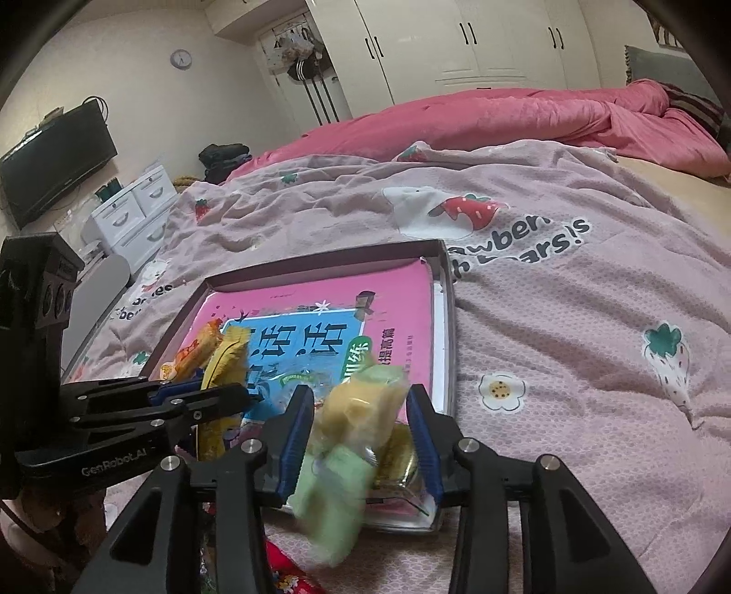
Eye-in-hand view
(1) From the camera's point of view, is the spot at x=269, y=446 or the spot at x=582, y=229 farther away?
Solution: The spot at x=582, y=229
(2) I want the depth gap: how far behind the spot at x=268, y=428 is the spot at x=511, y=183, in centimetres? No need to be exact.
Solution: About 21 cm
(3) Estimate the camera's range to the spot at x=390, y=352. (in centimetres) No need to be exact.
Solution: About 20 cm
